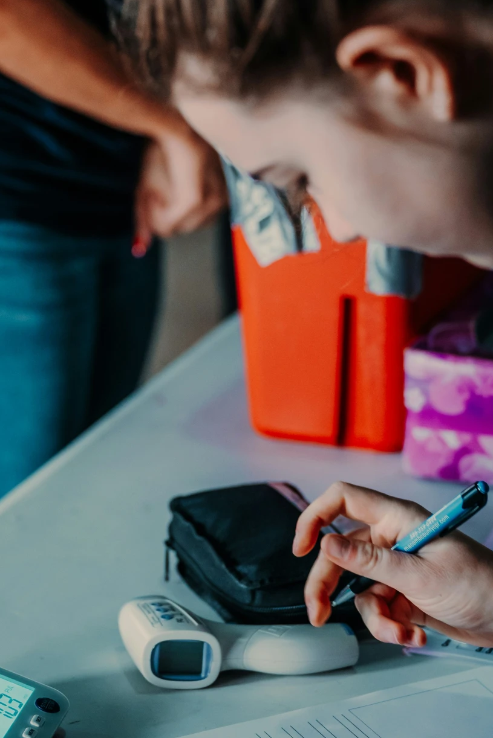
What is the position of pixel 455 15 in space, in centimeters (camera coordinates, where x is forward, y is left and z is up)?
(67, -11, 19)

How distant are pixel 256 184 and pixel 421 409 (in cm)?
27

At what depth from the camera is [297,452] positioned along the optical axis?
4.04 ft

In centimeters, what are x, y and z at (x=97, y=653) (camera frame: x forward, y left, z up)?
(90, 12, -22)

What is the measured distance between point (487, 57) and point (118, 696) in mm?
504

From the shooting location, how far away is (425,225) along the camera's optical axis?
2.47 ft

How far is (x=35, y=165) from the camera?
4.36ft

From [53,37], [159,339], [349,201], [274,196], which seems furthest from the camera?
[159,339]

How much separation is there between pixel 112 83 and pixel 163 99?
0.49m

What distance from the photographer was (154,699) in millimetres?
849

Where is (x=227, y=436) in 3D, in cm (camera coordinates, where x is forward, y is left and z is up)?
(127, 2, -7)

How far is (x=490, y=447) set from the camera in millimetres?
1122

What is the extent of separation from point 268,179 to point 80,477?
49 centimetres

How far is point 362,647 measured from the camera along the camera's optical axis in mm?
903

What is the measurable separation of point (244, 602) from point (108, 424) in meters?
0.44

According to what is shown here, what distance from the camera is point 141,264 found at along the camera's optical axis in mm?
1534

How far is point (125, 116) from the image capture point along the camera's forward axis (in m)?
1.31

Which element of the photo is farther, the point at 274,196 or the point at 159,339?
the point at 159,339

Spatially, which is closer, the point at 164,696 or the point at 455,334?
the point at 164,696

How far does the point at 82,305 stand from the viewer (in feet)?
4.62

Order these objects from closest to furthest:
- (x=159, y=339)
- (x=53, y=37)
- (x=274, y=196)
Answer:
(x=274, y=196) → (x=53, y=37) → (x=159, y=339)

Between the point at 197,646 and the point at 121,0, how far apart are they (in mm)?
781

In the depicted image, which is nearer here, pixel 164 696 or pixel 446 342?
pixel 164 696
